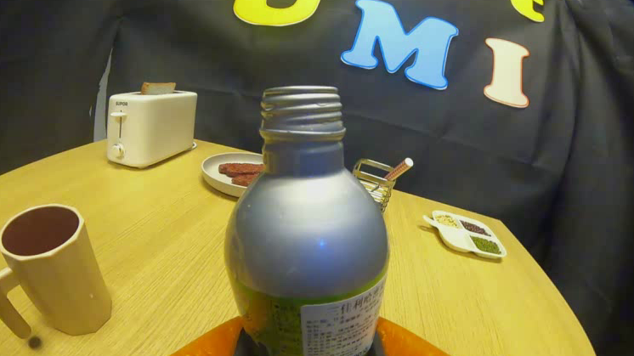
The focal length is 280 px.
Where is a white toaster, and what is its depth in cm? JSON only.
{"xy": [150, 118], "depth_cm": 47.8}
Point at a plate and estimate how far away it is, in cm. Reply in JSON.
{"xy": [233, 190], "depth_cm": 45.3}
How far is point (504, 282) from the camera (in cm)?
34.0
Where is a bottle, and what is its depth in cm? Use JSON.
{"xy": [304, 241], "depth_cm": 8.0}
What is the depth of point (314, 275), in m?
0.080
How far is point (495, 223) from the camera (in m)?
0.554
